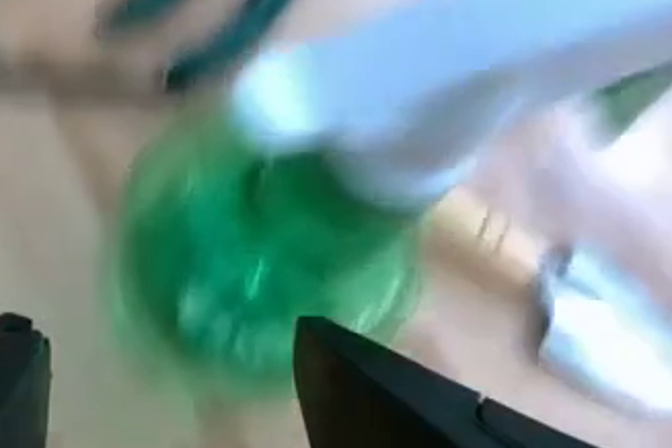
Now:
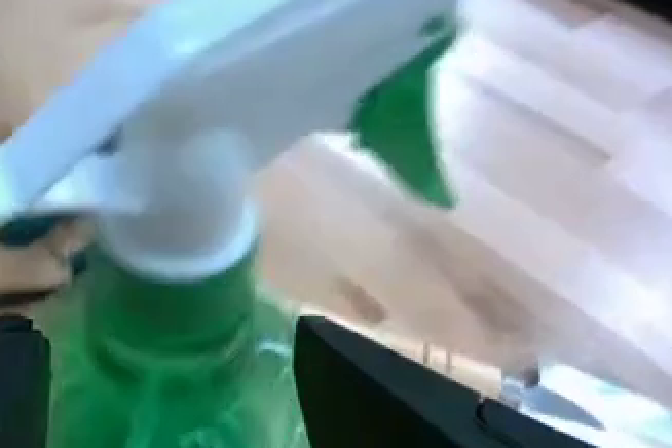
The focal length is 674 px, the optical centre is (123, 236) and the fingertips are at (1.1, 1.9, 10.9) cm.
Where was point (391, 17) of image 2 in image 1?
out of view
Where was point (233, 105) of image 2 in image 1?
[539, 73]
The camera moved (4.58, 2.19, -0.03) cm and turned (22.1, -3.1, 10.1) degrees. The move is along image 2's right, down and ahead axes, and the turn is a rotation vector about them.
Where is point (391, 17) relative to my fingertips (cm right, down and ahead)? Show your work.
Match in image 1: out of view, so can't triangulate
Depth by eye: about 9.2 cm
Right of the camera = (x - centre x) * depth / focal length = (391 - 123) * 9.2 / 674 = 3.7 cm
Down from the camera = (y - centre y) * depth / focal length = (17 - 236) * 9.2 / 674 = -3.0 cm
From the fingertips = (right, down, depth) - fingertips = (3.7, -3.0, 9.2) - (1.1, 1.9, 10.9) = (2.6, -4.9, -1.7) cm
Would closing now pinch that exact spot? no
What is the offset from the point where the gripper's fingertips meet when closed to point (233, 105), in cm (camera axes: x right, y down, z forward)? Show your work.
Match in image 1: (539, 73)
Lens distortion: small
Corrected for the turn = (539, 73) rotated by (-22.1, 3.1, -10.1) degrees = (562, 261)
Disparity in x = 562 - 233 = 329 px
Pixels from centre = 562 - 123 = 439 px
Depth = (focal length * move right - pixels from centre * move ahead) / disparity = (674 * 4.58 - 439 * (-0.03)) / 329 = (3086.92 - (-13.17)) / 329 = 3100.09 / 329 = 9.4 cm
Right of the camera = (x - centre x) * depth / focal length = (233 - 123) * 9.4 / 674 = 1.5 cm
Down from the camera = (y - centre y) * depth / focal length = (105 - 236) * 9.4 / 674 = -1.8 cm
From the fingertips = (right, down, depth) - fingertips = (1.5, -1.8, 9.4) - (1.1, 1.9, 10.9) = (0.4, -3.7, -1.5) cm
Would closing now pinch that exact spot? no
